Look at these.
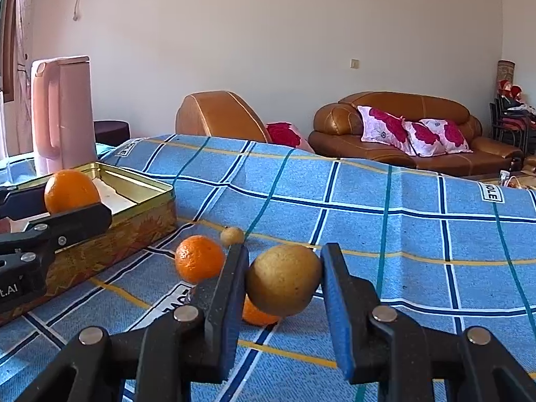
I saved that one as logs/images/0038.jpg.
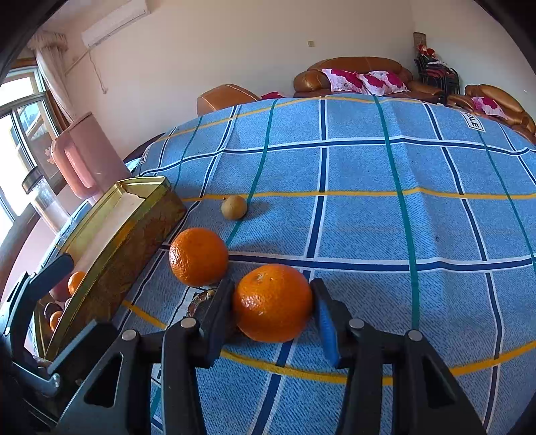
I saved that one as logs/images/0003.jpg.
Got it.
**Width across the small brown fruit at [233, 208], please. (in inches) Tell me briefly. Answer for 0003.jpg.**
Best guess: 1.1 in.

